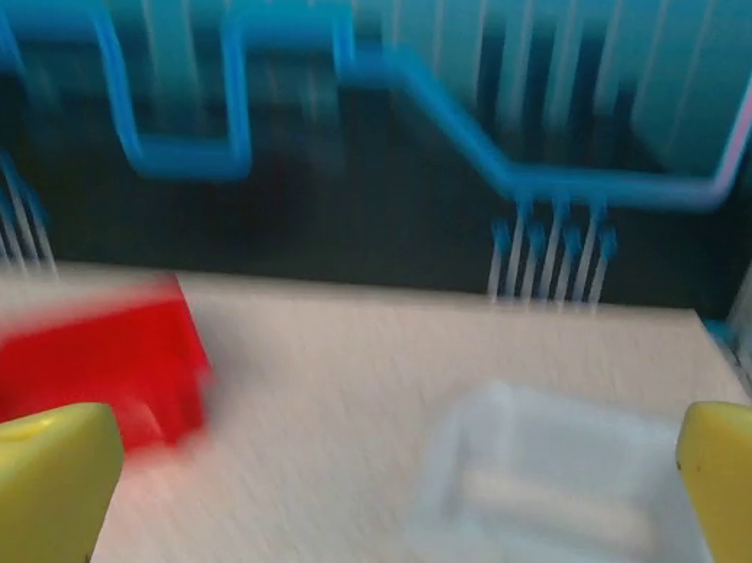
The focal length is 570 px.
Tell me the sideways offset of the translucent white bin @ column 536, row 476 relative to the end effector.
1: 11.1 centimetres right 2: 11.1 centimetres left
1
Please tell me if, in the camera image, the end effector must shift up or down to be aimed at the translucent white bin @ column 536, row 476.
1: up 2: down
2
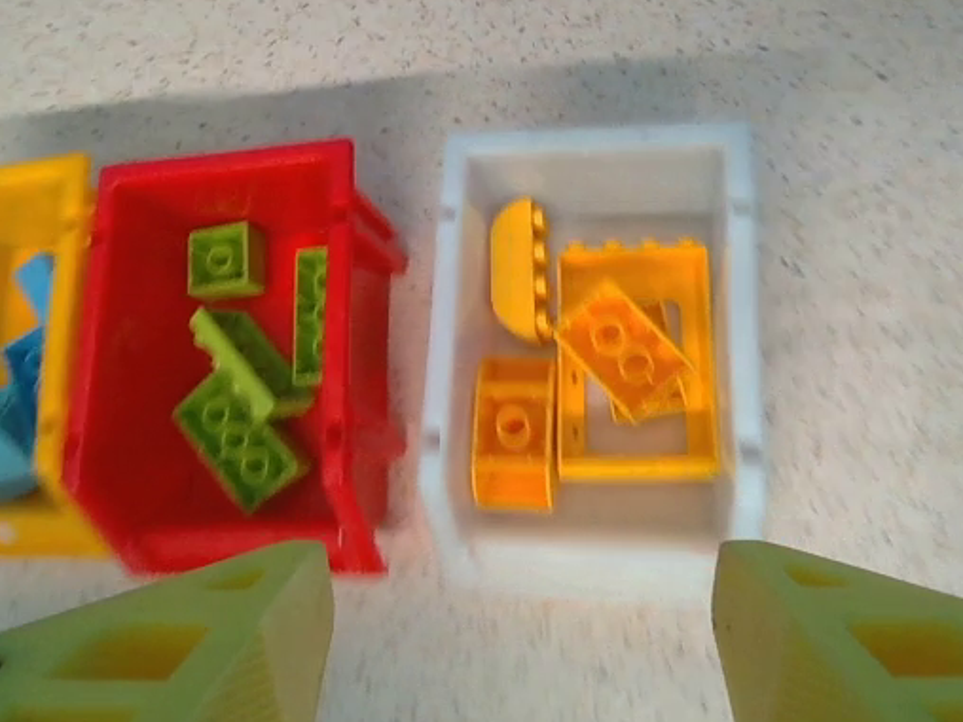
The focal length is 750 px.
Tell me the sideways offset of the white bin @ column 618, row 541 relative to the end effector.
1: 4.0 centimetres right 2: 4.0 centimetres left
1
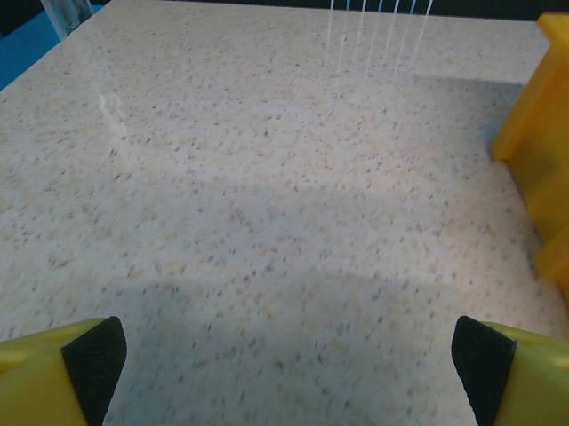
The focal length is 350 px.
Tell me the sideways offset of the yellow bin @ column 532, row 141 relative to the end effector.
1: 14.2 centimetres left 2: 14.2 centimetres right
2
